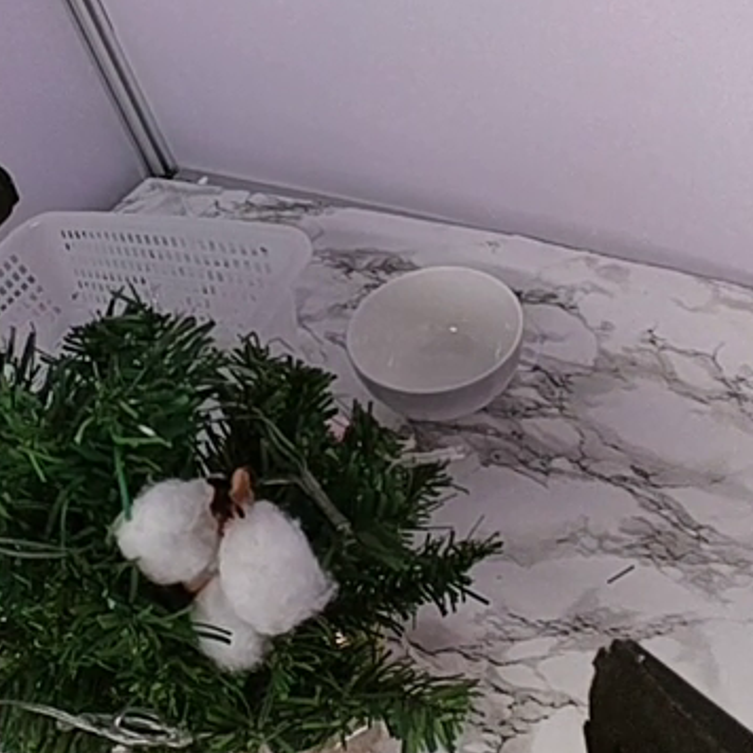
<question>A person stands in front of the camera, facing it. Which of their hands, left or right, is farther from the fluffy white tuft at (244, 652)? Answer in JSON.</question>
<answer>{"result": "left"}</answer>
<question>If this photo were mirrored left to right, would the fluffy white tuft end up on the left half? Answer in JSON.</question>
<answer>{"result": "no"}</answer>
